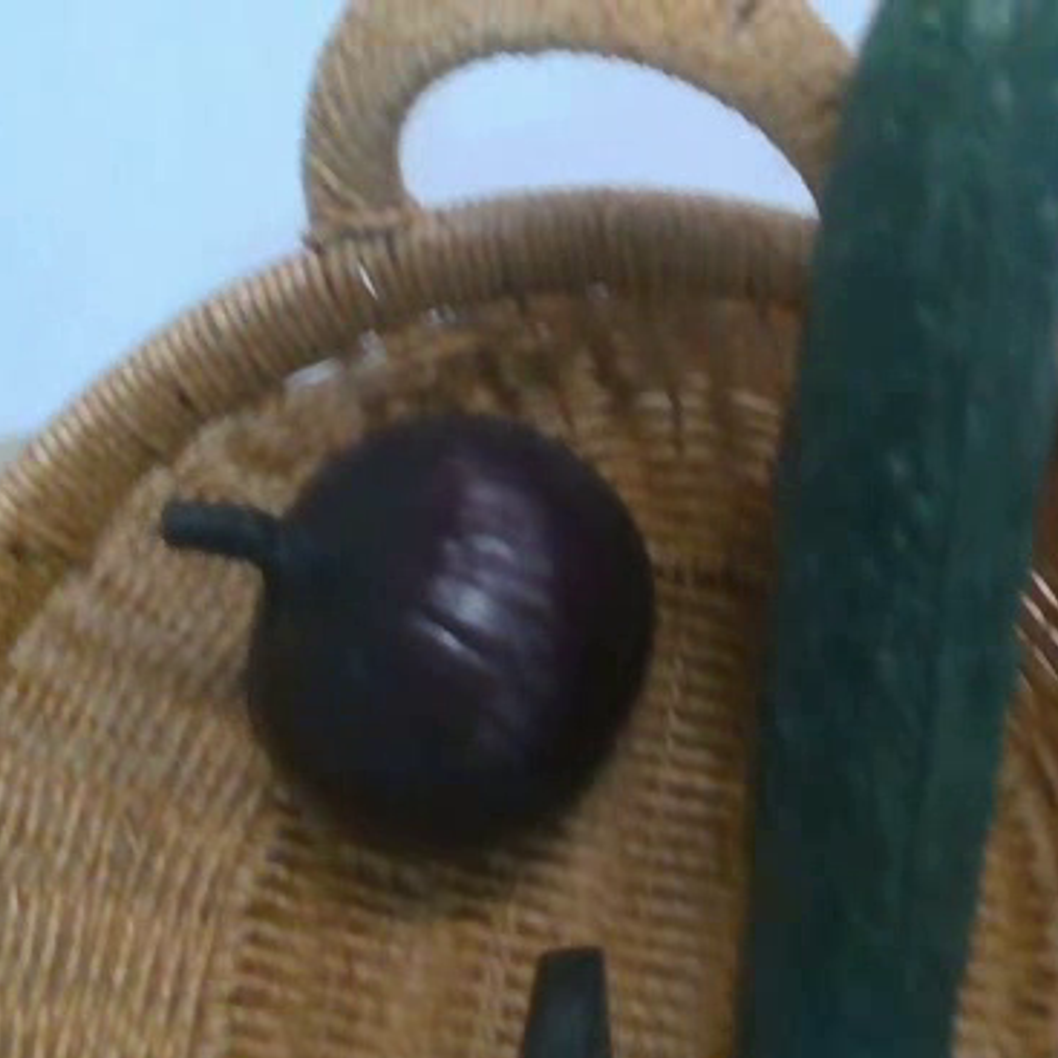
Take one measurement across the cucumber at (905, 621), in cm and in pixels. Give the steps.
True span ≈ 3.5 cm
Opposite edges: (774, 601), (1014, 638)
Span in the image = √((1014 - 774)² + (638 - 601)²) = 243 px
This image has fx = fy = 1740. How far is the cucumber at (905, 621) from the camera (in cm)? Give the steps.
Distance from the camera = focal length × true span / span in the image = 1740 × 3.5 / 243 = 25.1 cm
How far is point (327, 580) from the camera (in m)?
0.293
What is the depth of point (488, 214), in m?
0.303
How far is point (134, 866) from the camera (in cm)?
35.1
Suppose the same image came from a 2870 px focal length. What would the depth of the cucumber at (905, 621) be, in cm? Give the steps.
Distance from the camera = focal length × true span / span in the image = 2870 × 3.5 / 243 = 41.3 cm
